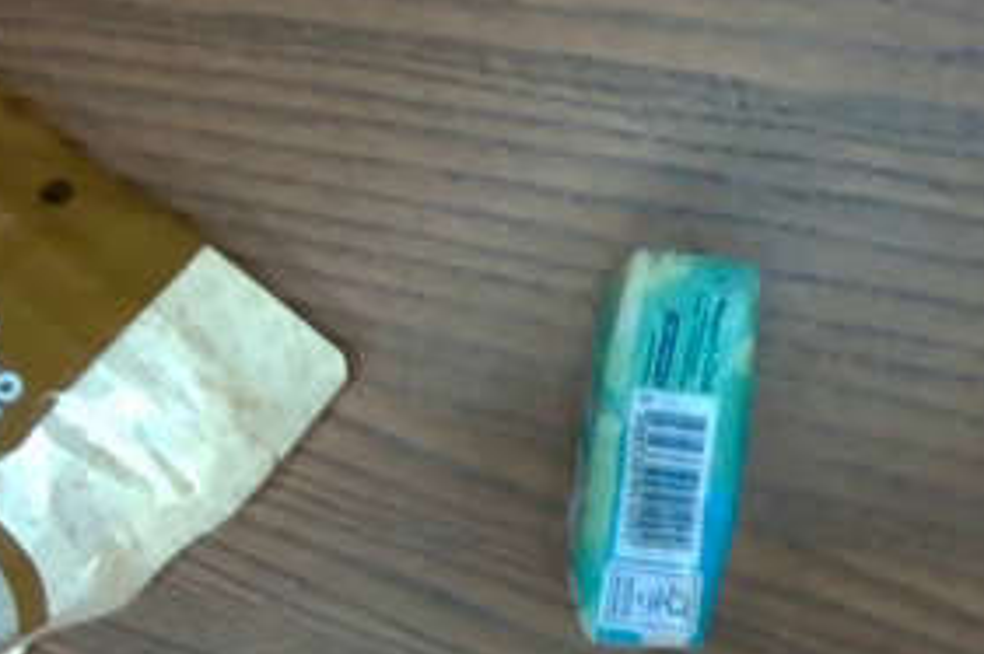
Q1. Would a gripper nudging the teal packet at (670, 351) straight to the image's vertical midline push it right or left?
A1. left

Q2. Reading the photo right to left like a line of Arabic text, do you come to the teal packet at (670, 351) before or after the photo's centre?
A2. before

